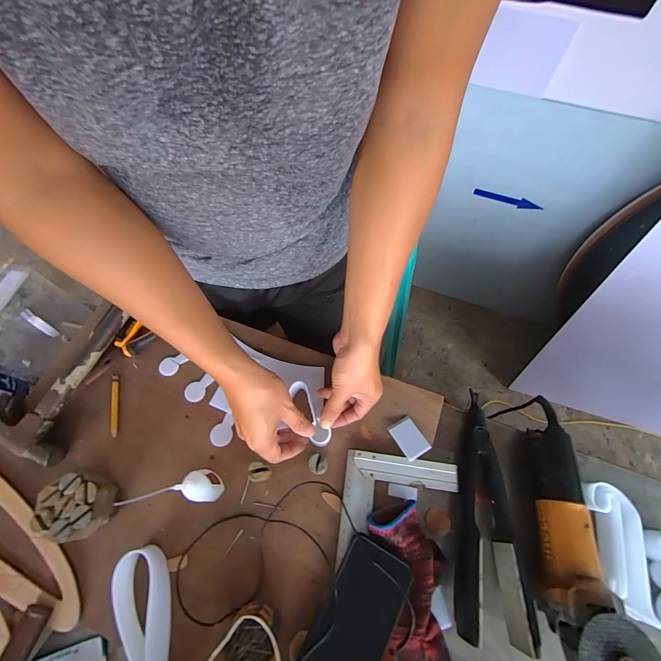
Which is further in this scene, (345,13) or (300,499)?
(300,499)

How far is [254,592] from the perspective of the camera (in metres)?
0.388

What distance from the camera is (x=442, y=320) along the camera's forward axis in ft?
4.636

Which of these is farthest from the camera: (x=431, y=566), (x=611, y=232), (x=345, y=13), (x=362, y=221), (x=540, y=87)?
(x=611, y=232)

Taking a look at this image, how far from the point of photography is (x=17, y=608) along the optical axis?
1.266 feet

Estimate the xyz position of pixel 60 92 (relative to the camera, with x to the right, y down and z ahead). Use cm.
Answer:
(-16.9, -14.9, 19.8)

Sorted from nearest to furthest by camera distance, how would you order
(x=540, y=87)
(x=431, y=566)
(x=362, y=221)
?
1. (x=362, y=221)
2. (x=431, y=566)
3. (x=540, y=87)

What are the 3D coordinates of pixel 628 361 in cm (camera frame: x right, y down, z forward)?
(120.3, 12.7, 128.0)

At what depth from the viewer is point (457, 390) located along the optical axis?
4.167 ft

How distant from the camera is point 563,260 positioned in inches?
42.87

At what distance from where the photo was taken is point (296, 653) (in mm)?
359

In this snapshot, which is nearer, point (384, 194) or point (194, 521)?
point (384, 194)

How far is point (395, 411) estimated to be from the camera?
0.485 m

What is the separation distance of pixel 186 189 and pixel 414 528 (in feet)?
1.532

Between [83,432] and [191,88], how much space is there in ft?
1.589

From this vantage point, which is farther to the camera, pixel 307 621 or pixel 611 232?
pixel 611 232

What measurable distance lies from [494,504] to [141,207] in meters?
0.554

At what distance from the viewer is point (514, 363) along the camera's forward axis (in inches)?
49.44

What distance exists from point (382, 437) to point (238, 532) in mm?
230

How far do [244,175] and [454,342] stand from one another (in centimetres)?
124.5

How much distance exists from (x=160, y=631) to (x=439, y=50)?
2.030 feet

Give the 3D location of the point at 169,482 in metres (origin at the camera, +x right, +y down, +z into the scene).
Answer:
(-0.216, 0.204, 0.426)

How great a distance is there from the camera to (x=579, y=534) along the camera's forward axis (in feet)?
1.260
